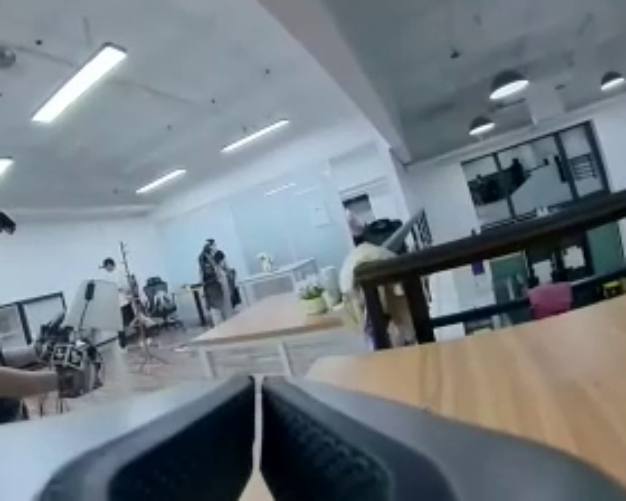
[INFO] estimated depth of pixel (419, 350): 1.0 m
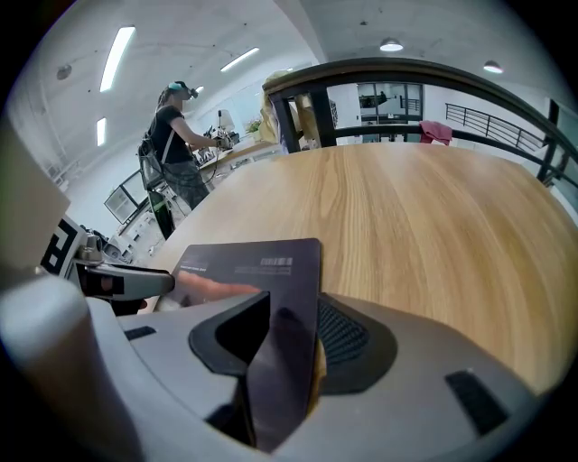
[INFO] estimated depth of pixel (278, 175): 0.3 m
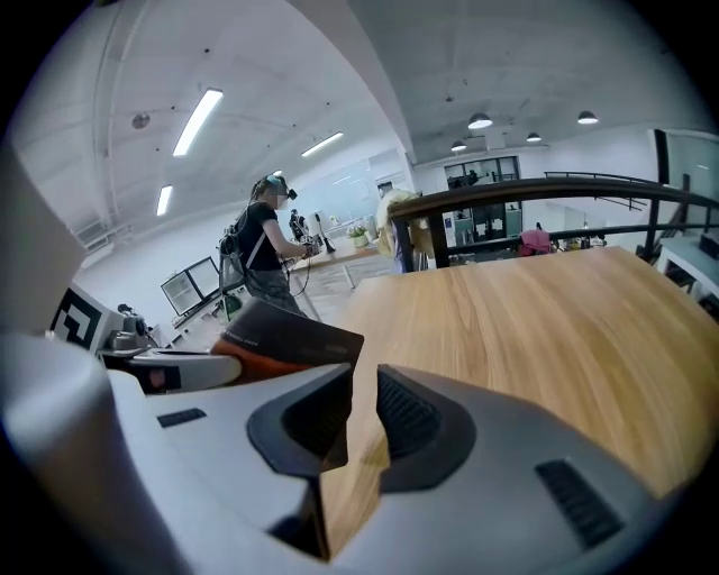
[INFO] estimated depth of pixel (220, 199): 3.9 m
